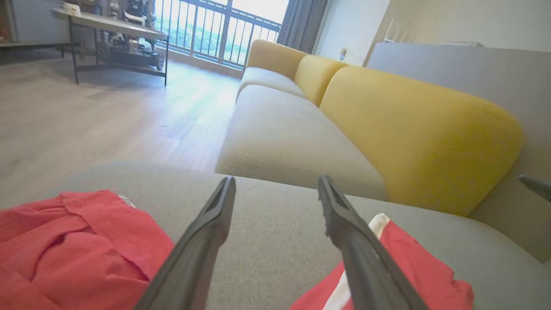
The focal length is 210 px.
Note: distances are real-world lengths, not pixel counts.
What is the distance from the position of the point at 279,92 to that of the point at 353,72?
1.495 ft

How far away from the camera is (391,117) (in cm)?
78.6

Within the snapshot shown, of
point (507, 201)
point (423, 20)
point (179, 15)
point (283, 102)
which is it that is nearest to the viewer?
point (507, 201)

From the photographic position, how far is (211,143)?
1232 millimetres

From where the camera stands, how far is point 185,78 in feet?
7.445

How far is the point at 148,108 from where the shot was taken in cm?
140.0

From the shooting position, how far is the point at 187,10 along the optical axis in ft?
9.073

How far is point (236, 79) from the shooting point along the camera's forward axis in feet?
9.418

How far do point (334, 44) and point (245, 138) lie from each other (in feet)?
6.300

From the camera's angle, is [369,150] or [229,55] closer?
[369,150]

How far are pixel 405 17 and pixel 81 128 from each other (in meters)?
2.103

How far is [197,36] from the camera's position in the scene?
9.517 feet

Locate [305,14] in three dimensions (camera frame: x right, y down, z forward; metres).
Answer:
(0.409, -1.723, 2.713)

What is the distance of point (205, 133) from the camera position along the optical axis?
131.2cm

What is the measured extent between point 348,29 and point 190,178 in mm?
2094

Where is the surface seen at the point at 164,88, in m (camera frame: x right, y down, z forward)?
(-0.937, -0.501, 1.792)

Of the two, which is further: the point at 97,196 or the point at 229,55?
the point at 229,55

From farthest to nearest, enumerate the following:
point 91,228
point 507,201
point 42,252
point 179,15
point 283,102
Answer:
1. point 179,15
2. point 283,102
3. point 507,201
4. point 91,228
5. point 42,252

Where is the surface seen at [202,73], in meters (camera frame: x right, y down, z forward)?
(-0.903, -0.932, 2.646)

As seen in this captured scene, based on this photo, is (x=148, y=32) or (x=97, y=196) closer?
(x=97, y=196)

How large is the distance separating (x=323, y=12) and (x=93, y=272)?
3238 millimetres

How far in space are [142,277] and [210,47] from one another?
3.273 m

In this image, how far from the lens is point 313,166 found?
0.672 metres
